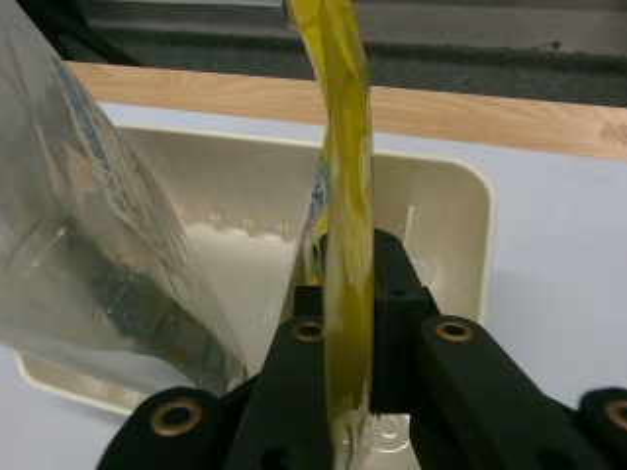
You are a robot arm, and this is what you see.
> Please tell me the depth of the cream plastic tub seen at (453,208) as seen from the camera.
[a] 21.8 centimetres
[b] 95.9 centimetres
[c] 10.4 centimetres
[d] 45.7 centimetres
a
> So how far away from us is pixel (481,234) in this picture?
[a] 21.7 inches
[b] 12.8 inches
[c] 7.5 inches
c
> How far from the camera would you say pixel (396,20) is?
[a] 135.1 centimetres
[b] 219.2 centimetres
a
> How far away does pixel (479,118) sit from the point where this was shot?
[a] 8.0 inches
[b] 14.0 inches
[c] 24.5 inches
b
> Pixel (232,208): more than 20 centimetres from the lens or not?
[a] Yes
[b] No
a
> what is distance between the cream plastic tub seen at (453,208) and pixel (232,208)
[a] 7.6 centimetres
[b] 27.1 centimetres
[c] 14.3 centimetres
c
